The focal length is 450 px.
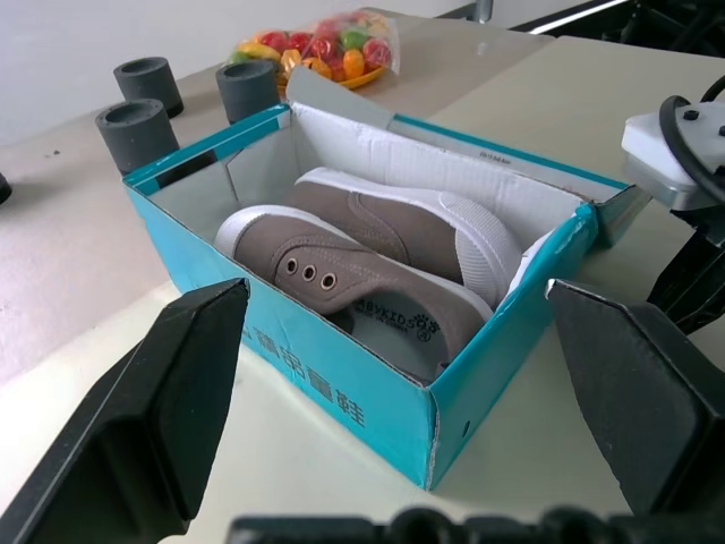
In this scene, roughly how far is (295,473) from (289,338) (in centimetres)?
5.5

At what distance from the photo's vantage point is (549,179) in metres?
0.23

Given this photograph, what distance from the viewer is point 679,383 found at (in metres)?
0.06

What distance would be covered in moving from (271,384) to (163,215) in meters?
0.09

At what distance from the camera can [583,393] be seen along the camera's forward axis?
87 millimetres

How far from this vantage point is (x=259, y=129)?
27.3 cm

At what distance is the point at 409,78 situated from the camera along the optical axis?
489 mm

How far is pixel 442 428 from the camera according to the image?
0.14m

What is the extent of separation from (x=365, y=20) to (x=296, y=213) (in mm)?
398

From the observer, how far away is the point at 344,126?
27.0cm

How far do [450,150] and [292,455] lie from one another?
190 millimetres

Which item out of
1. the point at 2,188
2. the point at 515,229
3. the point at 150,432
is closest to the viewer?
the point at 150,432

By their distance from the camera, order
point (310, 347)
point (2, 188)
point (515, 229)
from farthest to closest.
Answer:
1. point (2, 188)
2. point (515, 229)
3. point (310, 347)

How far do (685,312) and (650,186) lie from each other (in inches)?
2.27

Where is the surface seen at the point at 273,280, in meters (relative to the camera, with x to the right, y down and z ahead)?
(-0.041, 0.003, 0.206)

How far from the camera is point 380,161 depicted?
10.57 inches

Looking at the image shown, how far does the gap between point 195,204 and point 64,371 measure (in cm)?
11.1

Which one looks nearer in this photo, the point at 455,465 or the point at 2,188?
the point at 455,465

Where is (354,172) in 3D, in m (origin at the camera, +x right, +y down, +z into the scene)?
(-0.006, -0.064, 0.283)

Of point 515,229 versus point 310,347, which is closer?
point 310,347

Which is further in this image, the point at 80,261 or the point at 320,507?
the point at 80,261

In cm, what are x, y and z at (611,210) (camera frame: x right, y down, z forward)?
(11.2, -2.8, 20.0)

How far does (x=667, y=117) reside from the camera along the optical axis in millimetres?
164
